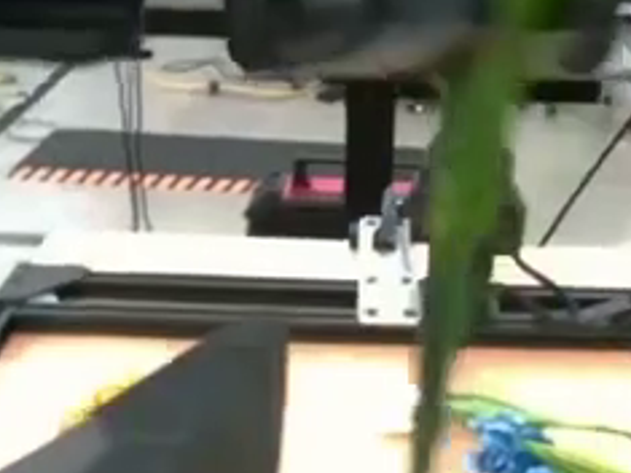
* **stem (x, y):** (x=452, y=256)
